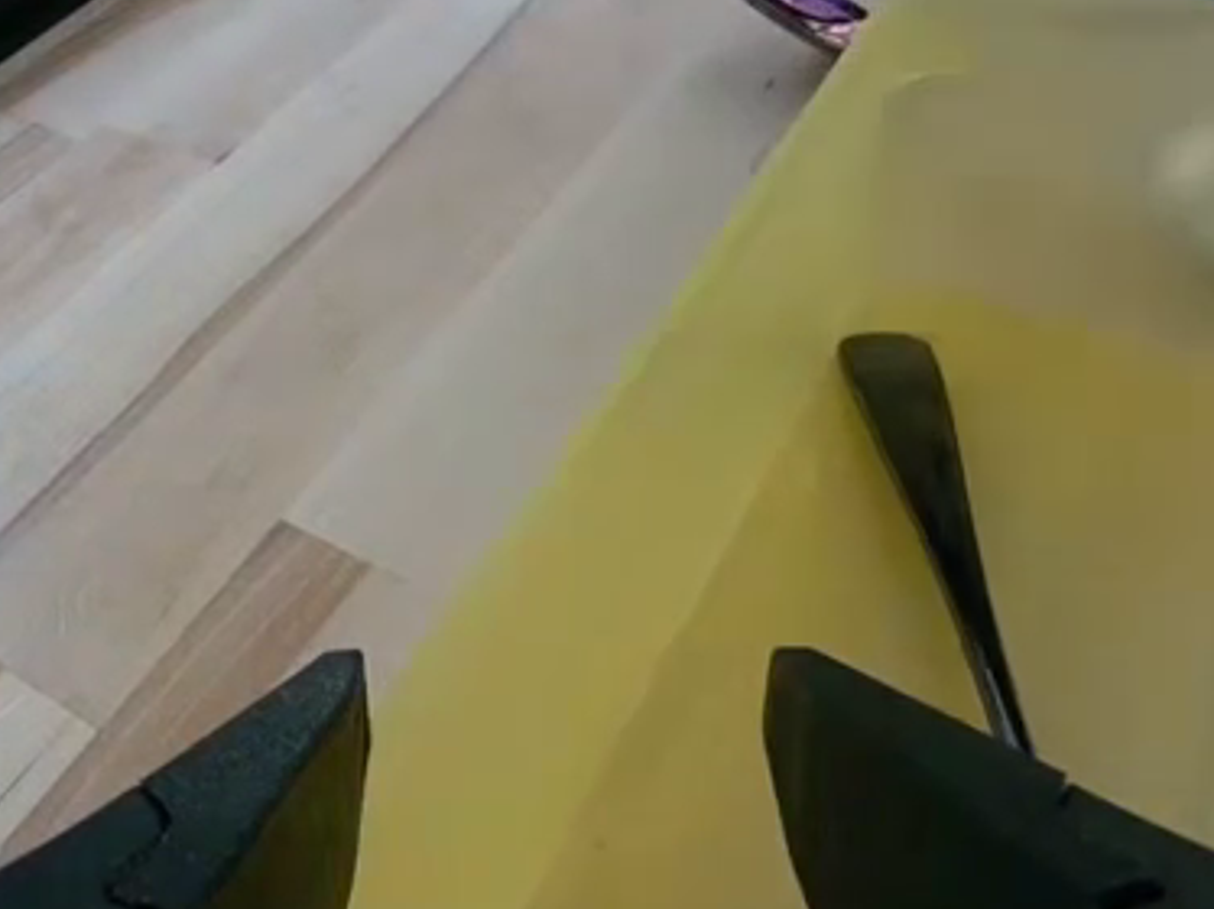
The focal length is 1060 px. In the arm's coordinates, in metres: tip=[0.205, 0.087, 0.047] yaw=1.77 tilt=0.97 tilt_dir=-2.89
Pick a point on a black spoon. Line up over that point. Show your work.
Black spoon: pixel (887, 358)
Where the gripper would land: (572, 885)
Gap right in the picture ≈ 0.072 m
Gap up in the picture ≈ 0.106 m
Picture right, in the arm's axes = (cos(yaw), sin(yaw)) = (cos(1.77), sin(1.77)) = (-0.198, 0.980)
Picture up, in the arm's axes = (-sin(yaw), cos(yaw)) = (-0.980, -0.198)
Move = gap right × picture right + gap up × picture up = 0.072 × (-0.198, 0.980) + 0.106 × (-0.980, -0.198) = (-0.118, 0.050) m
Target = tip + move = (0.205, 0.087) + (-0.118, 0.050) = (0.087, 0.137) m
Distance to move = √((-0.118)² + 0.050²) = 0.128 m
Lined up to begin with (within 0.02 m)? 0.128 ≥ 0.02, so no
